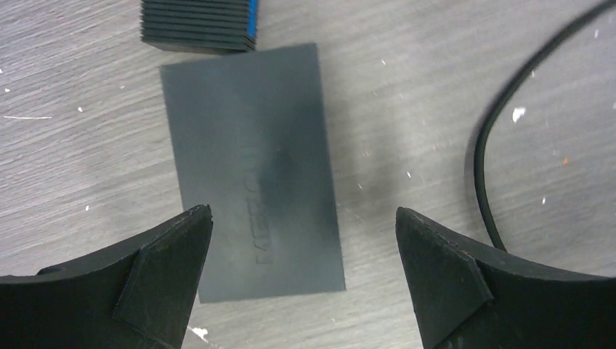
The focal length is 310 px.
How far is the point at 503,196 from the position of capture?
0.22 m

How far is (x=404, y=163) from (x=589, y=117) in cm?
12.5

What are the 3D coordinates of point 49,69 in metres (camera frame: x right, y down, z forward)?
(-0.185, -0.077, 0.223)

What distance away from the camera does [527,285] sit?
0.202ft

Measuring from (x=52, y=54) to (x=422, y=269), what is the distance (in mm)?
277

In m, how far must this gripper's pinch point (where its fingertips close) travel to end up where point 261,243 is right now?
0.07

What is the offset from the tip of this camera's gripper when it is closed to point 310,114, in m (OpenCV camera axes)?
(0.004, -0.056, 0.043)

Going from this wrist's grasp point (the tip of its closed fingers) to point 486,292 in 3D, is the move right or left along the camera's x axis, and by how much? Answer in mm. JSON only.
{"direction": "right", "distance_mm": 46}

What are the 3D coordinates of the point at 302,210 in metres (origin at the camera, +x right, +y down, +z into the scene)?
(-0.003, 0.022, 0.200)

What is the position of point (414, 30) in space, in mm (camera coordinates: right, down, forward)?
(71, -96, 207)

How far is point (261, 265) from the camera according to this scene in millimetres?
205

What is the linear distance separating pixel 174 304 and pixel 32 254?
0.696 feet

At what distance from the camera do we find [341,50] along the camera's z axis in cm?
21.1

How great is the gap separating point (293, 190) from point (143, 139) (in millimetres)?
118

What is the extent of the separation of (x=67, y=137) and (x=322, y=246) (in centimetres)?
20.3

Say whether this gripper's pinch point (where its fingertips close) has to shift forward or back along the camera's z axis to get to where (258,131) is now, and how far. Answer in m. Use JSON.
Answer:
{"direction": "forward", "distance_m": 0.046}

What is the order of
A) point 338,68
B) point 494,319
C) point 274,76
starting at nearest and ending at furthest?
point 494,319 → point 274,76 → point 338,68

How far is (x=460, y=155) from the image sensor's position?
215mm

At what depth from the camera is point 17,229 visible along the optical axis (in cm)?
23.9

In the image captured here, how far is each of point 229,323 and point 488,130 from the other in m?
0.23

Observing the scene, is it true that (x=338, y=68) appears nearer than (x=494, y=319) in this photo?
No

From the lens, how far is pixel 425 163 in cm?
21.7

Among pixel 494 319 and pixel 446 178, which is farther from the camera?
pixel 446 178

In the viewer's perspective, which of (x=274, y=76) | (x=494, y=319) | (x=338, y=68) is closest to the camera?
(x=494, y=319)

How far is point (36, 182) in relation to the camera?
0.23m

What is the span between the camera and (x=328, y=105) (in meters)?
0.22

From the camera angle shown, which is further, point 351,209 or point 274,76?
point 351,209
